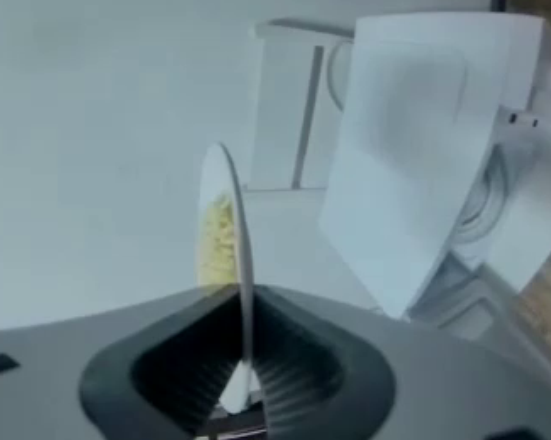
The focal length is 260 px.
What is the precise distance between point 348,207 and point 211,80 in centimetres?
34.5

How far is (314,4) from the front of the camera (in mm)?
353

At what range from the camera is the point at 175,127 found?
42.2cm

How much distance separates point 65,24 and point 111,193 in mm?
330

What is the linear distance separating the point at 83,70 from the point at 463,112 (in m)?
0.55

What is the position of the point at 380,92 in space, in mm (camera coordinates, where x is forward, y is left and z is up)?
(350, -167, 189)

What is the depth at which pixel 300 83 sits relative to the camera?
428mm

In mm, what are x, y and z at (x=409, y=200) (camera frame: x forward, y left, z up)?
(350, -190, 21)

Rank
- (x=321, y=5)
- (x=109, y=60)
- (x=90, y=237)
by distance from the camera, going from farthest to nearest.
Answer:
(x=90, y=237), (x=321, y=5), (x=109, y=60)

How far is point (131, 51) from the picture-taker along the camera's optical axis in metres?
0.32

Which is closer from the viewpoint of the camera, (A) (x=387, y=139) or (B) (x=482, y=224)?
(A) (x=387, y=139)

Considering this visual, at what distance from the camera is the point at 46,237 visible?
47.0 cm

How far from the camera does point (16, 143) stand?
0.33m

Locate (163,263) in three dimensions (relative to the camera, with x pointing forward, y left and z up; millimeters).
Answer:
(614, 273, -116)

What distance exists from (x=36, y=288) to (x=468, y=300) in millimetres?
1003

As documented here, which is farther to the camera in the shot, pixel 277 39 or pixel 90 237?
pixel 90 237

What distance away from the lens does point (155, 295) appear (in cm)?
68.0

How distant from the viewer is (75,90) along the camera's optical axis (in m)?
0.32

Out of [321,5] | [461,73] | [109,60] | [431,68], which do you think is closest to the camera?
[461,73]

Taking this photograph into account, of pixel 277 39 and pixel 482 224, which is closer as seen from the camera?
pixel 277 39

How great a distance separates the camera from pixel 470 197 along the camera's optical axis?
268mm

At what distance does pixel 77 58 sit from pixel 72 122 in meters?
0.12

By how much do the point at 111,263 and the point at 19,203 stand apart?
9.96 inches
